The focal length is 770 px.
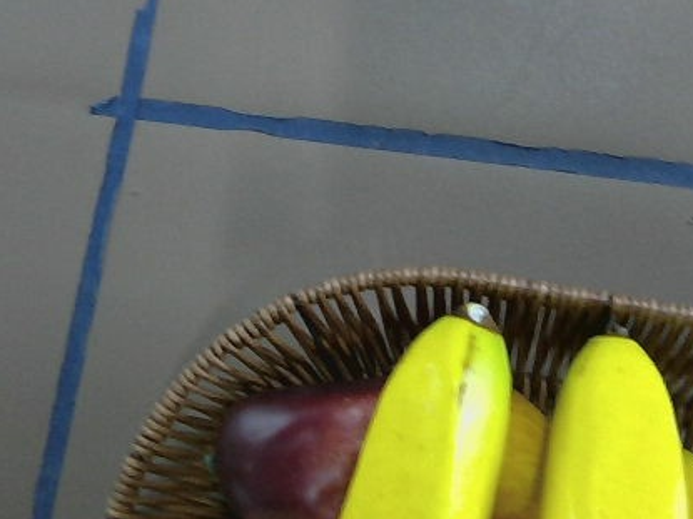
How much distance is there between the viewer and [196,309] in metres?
0.328

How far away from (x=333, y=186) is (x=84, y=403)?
5.56 inches

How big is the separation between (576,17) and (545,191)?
0.242 ft

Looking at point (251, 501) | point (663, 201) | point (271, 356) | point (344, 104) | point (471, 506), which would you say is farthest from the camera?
point (344, 104)

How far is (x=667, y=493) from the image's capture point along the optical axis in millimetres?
215

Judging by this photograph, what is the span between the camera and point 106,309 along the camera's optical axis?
0.334 m

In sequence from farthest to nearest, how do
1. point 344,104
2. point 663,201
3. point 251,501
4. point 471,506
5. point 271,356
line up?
point 344,104 > point 663,201 > point 271,356 > point 251,501 > point 471,506

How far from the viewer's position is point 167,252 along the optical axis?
0.332 meters

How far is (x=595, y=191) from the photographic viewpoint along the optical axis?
1.018 feet

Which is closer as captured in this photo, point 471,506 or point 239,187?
point 471,506

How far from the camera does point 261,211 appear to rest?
328 millimetres

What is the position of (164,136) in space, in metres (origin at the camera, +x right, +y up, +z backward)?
(-0.080, 0.054, -0.337)

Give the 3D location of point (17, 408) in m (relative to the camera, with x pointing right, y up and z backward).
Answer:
(-0.143, -0.064, -0.335)

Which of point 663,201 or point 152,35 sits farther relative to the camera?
point 152,35

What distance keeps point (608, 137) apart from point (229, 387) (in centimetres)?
17.9

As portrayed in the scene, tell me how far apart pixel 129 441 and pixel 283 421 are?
0.324ft

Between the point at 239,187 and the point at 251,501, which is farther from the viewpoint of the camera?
the point at 239,187

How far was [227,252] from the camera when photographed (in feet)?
1.078

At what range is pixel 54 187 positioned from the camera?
0.342 m

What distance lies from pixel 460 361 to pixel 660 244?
125 millimetres

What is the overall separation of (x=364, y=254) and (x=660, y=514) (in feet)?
0.499

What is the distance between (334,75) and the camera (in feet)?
1.080

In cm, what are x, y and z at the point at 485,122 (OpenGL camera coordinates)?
(5.7, 5.7, -31.8)
